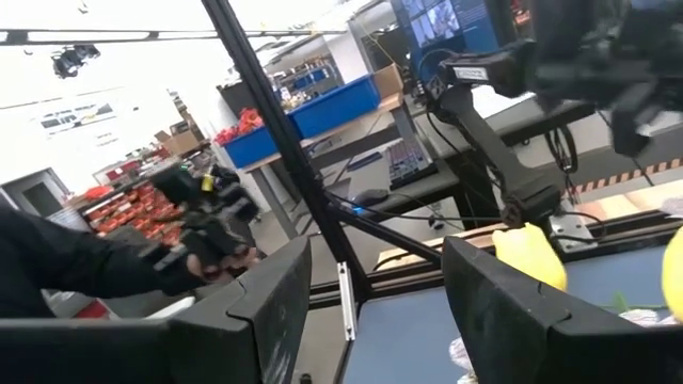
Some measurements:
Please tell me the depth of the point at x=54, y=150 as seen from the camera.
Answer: 357.0 centimetres
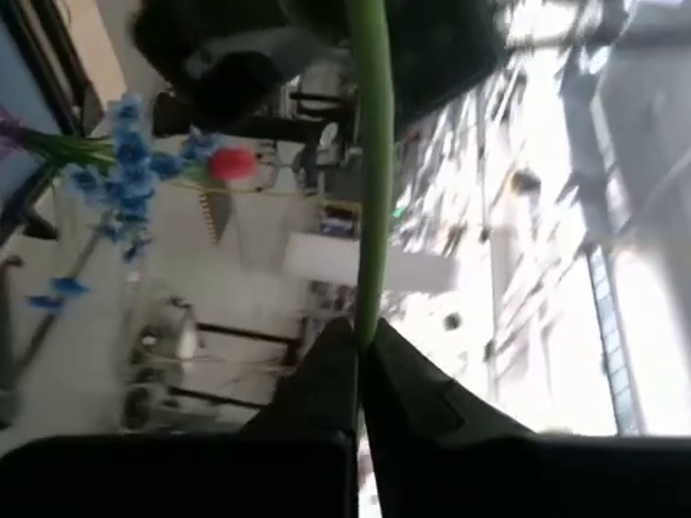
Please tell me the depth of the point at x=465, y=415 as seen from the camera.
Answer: 6.4 centimetres
